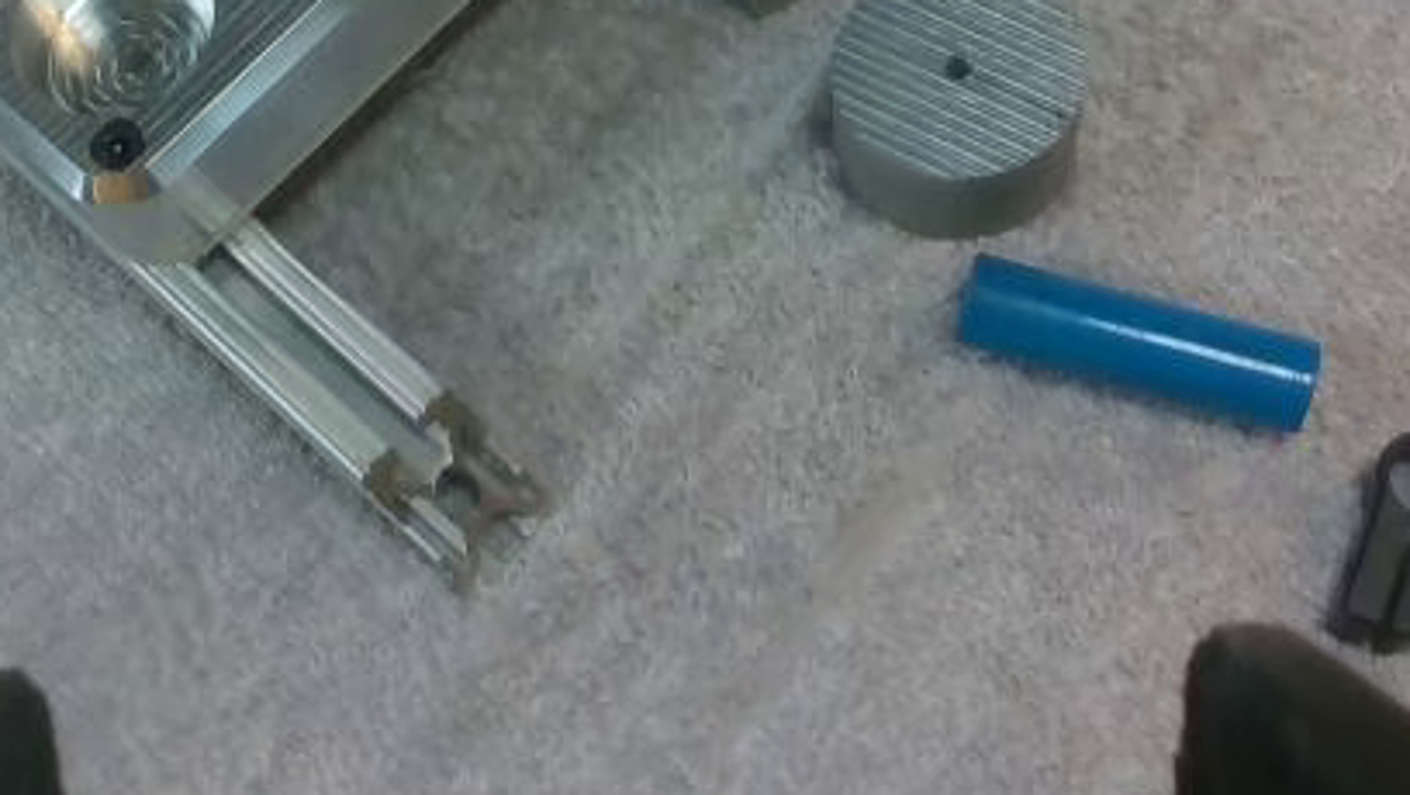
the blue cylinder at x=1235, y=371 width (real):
1.7 cm
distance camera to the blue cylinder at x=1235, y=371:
39.2 cm
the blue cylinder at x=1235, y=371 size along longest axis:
6.5 cm
